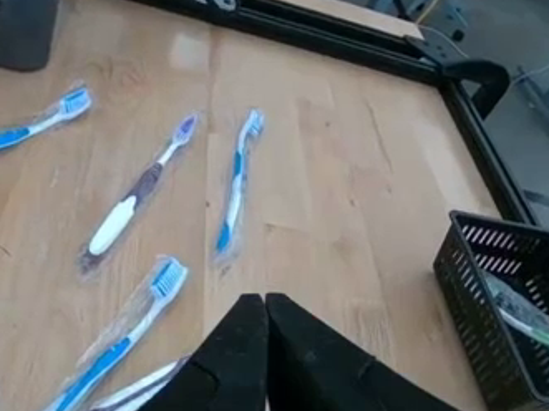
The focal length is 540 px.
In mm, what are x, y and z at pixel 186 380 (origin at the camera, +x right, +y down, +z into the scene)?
(-11, 22, 66)

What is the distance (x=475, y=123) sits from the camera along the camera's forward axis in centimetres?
64.2

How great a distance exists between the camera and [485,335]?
0.380 metres

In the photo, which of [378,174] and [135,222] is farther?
[378,174]

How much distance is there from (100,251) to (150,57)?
266mm

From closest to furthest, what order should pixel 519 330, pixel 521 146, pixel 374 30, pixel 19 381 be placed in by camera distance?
pixel 19 381
pixel 519 330
pixel 374 30
pixel 521 146

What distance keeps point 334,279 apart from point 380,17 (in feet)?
1.753

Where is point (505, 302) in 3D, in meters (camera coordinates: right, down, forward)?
(0.170, 0.073, 0.419)

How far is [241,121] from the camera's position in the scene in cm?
51.2

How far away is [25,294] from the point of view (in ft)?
0.996

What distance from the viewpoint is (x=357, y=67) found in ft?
2.242

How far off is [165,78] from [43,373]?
322 millimetres

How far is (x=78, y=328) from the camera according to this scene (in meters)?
0.302

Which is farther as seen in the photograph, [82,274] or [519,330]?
[519,330]

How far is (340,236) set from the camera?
0.447 metres

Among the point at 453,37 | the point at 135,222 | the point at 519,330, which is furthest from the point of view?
the point at 453,37

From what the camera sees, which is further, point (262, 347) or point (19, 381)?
point (19, 381)

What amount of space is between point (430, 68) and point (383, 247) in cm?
33.5

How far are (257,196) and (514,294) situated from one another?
0.208m

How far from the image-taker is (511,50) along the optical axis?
11.708 ft

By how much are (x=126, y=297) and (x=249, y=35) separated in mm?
410

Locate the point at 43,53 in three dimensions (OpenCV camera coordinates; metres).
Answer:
(-0.201, -0.132, 0.450)

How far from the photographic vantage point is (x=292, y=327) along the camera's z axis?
0.087 metres
